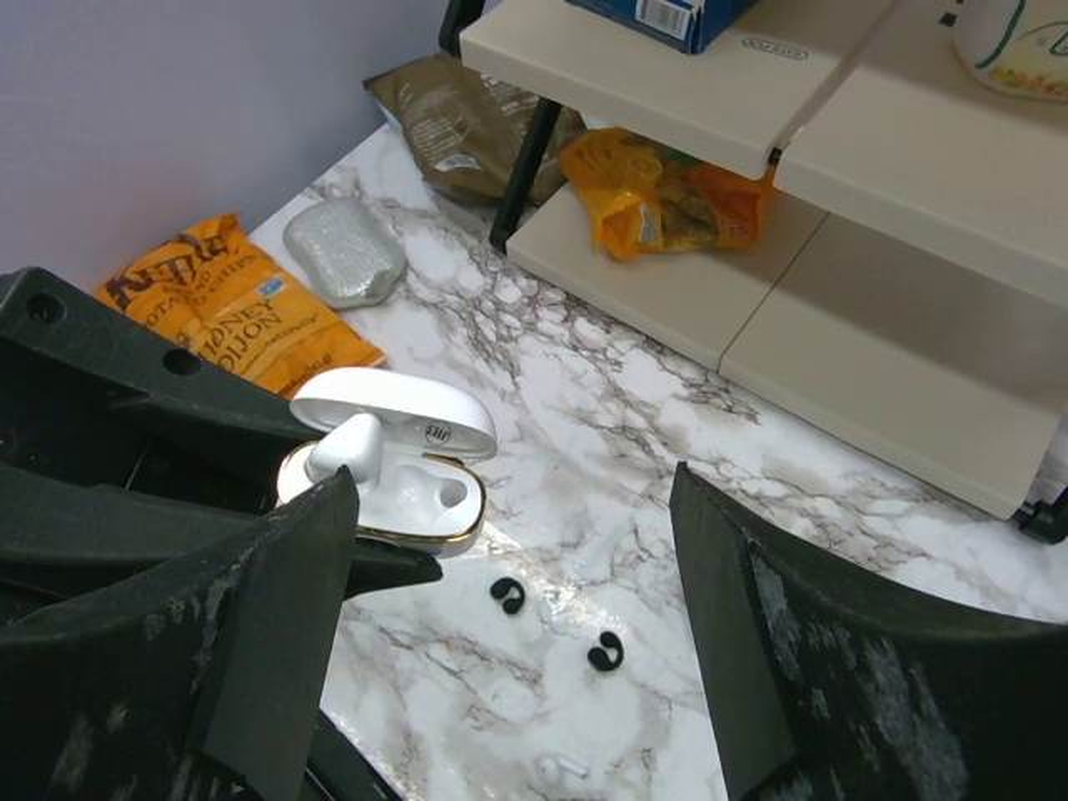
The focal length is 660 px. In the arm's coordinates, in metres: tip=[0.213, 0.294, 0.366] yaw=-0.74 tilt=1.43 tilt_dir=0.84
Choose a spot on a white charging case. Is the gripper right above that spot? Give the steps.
White charging case: pixel (397, 429)
Where the gripper would land: (590, 702)
Error right in the picture ≈ -0.030 m
Error up in the picture ≈ 0.021 m
Picture right, in the arm's axes = (cos(yaw), sin(yaw)) = (cos(-0.74), sin(-0.74)) = (0.738, -0.674)
Picture up, in the arm's axes = (-sin(yaw), cos(yaw)) = (0.674, 0.738)
Move = error right * picture right + error up * picture up = -0.030 * (0.738, -0.674) + 0.021 * (0.674, 0.738) = (-0.008, 0.036) m
Goal = tip + move = (0.213, 0.294) + (-0.008, 0.036) = (0.205, 0.330) m
Distance to move = sqrt((-0.008)^2 + 0.036^2) = 0.037 m
Lined up (within 0.02 m)? 0.037 >= 0.02, so no
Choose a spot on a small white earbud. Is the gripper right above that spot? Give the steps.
Small white earbud: pixel (354, 446)
Where the gripper would land: (590, 702)
Error right in the picture ≈ -0.038 m
Error up in the picture ≈ 0.012 m
Picture right, in the arm's axes = (cos(yaw), sin(yaw)) = (cos(-0.74), sin(-0.74)) = (0.738, -0.674)
Picture up, in the arm's axes = (-sin(yaw), cos(yaw)) = (0.674, 0.738)
Move = error right * picture right + error up * picture up = -0.038 * (0.738, -0.674) + 0.012 * (0.674, 0.738) = (-0.020, 0.034) m
Goal = tip + move = (0.213, 0.294) + (-0.020, 0.034) = (0.193, 0.328) m
Distance to move = sqrt((-0.020)^2 + 0.034^2) = 0.039 m
Lined up (within 0.02 m)? 0.039 >= 0.02, so no
